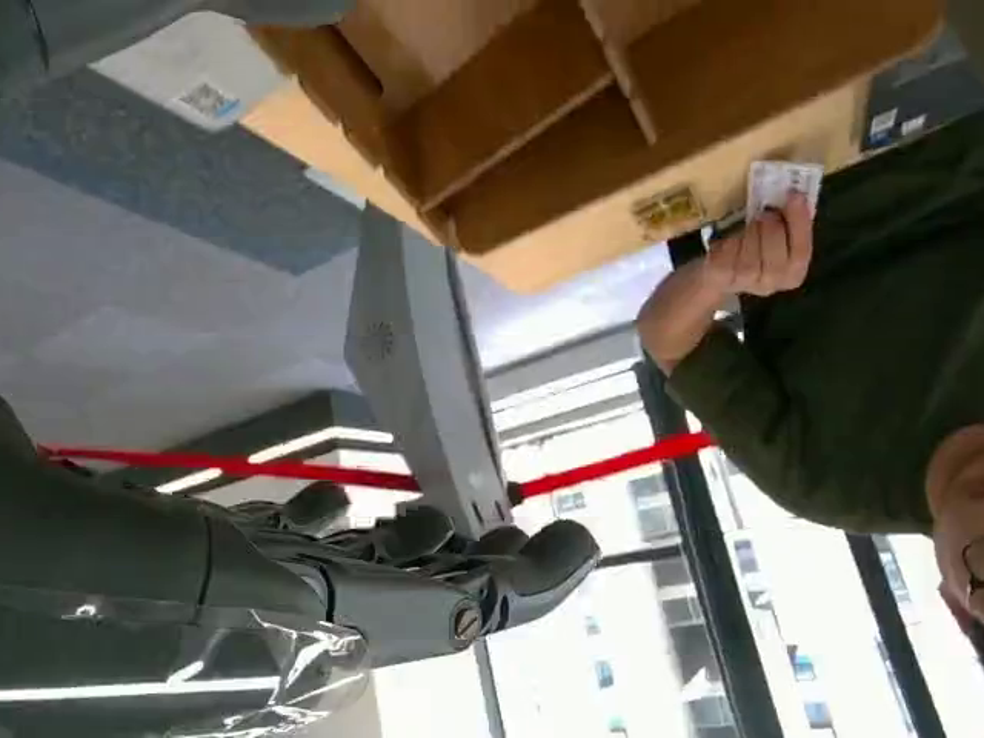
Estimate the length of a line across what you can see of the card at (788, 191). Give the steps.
Actual size: about 6.3 cm
Opposite edges: (747, 191), (818, 191)
Size in pixels = 818 - 747 = 71 px
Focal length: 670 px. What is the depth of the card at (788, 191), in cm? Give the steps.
Distance = focal length * actual size / size in pixels = 670 * 6.3 / 71 = 59.5 cm
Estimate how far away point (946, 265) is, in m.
0.72
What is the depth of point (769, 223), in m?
0.61
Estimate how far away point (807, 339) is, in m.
0.80
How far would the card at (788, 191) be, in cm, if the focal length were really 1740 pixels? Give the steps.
Distance = focal length * actual size / size in pixels = 1740 * 6.3 / 71 = 154.4 cm
